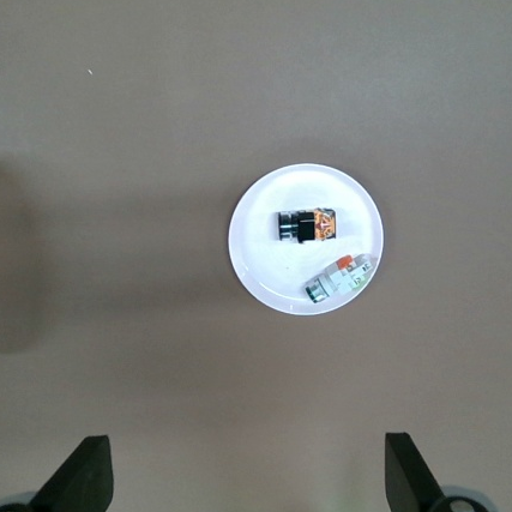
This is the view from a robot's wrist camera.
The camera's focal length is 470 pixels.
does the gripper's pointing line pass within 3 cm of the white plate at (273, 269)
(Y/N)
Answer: Y
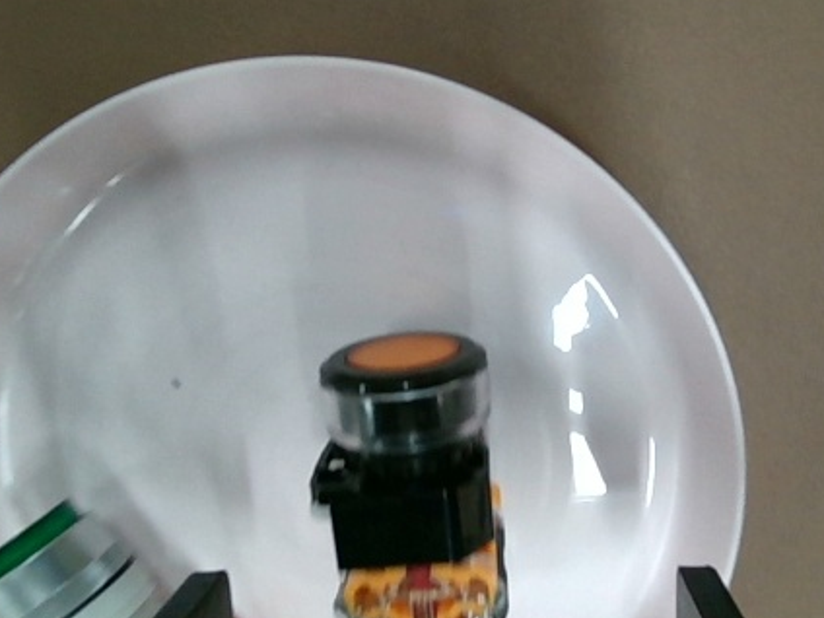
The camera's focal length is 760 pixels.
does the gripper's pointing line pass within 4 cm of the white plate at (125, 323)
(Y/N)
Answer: N
